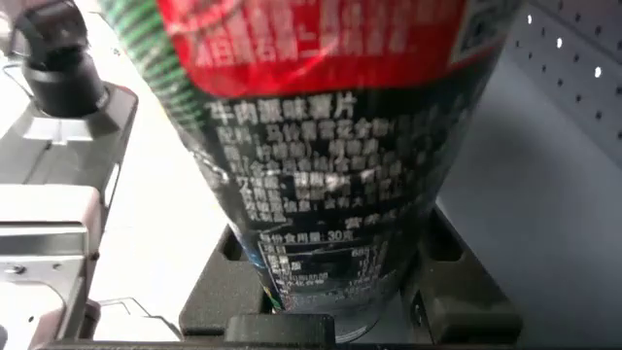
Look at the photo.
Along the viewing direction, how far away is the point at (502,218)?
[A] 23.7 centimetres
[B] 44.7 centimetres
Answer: A
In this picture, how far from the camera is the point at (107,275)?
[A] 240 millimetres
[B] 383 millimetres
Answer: B
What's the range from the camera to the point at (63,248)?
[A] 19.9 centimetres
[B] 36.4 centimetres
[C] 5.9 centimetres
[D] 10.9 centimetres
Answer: B
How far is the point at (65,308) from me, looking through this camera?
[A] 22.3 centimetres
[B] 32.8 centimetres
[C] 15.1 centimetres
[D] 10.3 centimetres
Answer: B
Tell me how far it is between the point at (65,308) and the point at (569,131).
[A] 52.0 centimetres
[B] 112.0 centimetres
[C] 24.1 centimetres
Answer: A
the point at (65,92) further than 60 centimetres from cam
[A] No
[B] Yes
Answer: A
